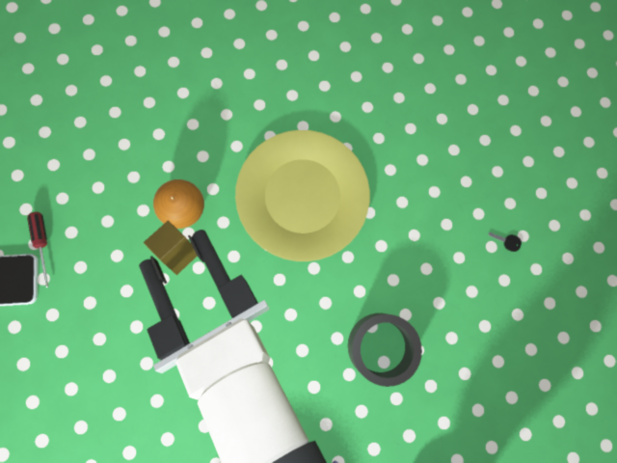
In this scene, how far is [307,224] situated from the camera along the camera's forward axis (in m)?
0.69

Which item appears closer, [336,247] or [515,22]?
[336,247]

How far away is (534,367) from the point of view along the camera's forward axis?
0.68 m

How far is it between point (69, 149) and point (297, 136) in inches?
14.01

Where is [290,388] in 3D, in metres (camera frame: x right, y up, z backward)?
(-0.026, -0.232, -0.657)

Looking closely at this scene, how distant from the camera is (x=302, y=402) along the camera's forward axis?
65.5 cm

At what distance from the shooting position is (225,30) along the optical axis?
0.73 meters

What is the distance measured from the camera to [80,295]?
662 millimetres

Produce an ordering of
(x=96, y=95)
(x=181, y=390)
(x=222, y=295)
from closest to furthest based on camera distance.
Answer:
(x=222, y=295)
(x=181, y=390)
(x=96, y=95)

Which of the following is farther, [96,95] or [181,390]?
[96,95]

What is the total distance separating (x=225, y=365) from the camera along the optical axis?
335mm

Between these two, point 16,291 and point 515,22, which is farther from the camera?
point 515,22

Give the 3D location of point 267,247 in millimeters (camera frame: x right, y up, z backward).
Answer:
(-62, -24, -671)

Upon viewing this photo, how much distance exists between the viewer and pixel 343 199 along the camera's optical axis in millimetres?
697

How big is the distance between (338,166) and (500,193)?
266 millimetres

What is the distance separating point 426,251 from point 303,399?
0.964 feet

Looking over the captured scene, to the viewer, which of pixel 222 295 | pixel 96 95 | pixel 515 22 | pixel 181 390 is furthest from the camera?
pixel 515 22

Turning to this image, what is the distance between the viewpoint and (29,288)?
0.65m

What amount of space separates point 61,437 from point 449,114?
76.7 centimetres

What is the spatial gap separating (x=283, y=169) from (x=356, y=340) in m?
0.28

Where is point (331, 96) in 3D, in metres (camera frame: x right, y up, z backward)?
(0.037, 0.220, -0.727)

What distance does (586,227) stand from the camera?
2.347 feet

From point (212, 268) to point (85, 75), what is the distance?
51.3cm
